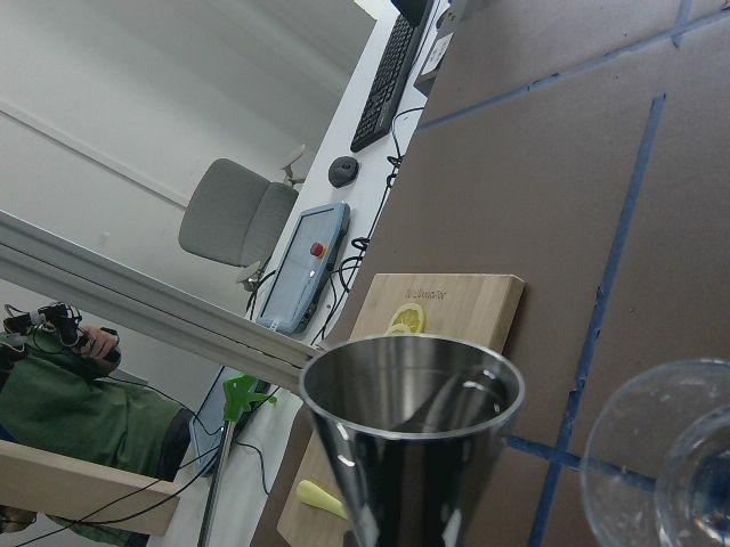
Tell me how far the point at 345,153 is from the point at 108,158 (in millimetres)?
1489

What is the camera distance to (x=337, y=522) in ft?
1.722

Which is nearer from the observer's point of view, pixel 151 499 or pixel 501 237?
pixel 501 237

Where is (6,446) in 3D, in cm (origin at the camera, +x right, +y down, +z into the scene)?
(-74.1, 35.0, 108.7)

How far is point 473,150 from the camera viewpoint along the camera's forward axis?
65.8 centimetres

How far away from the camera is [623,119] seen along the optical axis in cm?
48.1

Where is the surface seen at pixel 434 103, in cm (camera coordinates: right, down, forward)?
(10.4, -26.3, 80.3)

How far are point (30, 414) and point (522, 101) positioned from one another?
1459mm

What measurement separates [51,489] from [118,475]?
135 mm

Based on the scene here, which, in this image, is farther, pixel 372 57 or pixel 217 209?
pixel 217 209

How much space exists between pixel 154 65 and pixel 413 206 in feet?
7.239

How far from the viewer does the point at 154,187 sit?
241.9 centimetres

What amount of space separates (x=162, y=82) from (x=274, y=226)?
3.156 ft

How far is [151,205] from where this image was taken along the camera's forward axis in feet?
7.947

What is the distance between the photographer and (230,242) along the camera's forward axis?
6.878 feet

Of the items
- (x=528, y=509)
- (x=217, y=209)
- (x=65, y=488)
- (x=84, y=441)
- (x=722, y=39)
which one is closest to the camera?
(x=528, y=509)

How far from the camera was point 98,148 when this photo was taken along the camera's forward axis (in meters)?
2.309

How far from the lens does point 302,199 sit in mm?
1416

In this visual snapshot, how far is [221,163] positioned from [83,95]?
28.58 inches

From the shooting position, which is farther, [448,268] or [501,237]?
[448,268]

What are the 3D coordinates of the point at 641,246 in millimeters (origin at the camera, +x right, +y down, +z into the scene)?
(212, -23, 408)

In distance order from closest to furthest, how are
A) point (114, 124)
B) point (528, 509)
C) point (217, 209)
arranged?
1. point (528, 509)
2. point (217, 209)
3. point (114, 124)

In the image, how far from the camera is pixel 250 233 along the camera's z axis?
7.015 feet
